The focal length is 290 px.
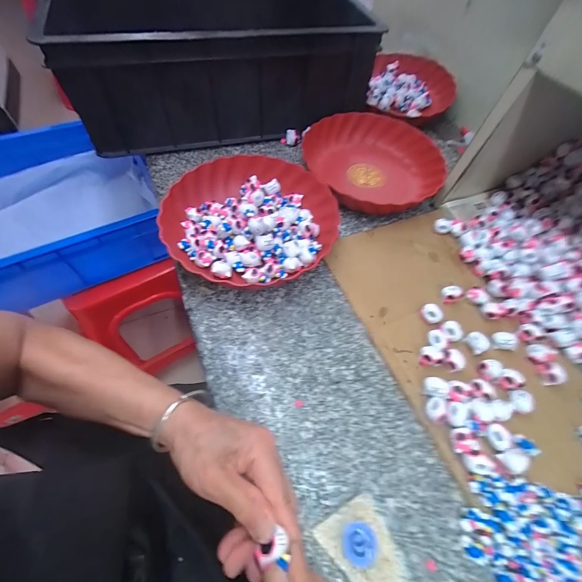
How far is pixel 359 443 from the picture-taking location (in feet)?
1.021

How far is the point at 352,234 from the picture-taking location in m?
0.457

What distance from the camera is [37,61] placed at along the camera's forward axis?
1933 mm

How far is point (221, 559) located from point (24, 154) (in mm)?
1052

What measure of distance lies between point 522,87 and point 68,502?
1.841 feet

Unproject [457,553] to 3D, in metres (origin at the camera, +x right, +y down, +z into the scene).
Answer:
(0.155, 0.245, 0.270)

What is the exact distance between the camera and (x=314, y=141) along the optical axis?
1.732 feet

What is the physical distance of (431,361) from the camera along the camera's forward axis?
1.113 feet

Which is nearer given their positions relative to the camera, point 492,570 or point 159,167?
point 492,570

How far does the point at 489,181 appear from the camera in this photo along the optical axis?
1.588 feet

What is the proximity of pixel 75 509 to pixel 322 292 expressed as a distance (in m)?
0.317

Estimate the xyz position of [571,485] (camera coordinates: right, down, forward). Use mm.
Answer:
(289, 200, 298)

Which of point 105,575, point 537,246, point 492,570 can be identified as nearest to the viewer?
point 105,575

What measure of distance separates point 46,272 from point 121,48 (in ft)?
1.422

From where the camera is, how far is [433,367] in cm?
34.9

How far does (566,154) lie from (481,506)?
0.550 meters

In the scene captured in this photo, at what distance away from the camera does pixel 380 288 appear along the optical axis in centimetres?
41.1

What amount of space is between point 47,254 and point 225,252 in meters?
0.414

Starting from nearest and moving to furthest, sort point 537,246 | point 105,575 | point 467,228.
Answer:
point 105,575
point 537,246
point 467,228

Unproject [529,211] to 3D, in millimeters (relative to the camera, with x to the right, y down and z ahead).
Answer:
(386, -128, 469)

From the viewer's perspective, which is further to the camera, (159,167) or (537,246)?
(159,167)

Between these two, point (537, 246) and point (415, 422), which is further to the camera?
point (537, 246)

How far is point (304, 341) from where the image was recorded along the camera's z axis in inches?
14.41
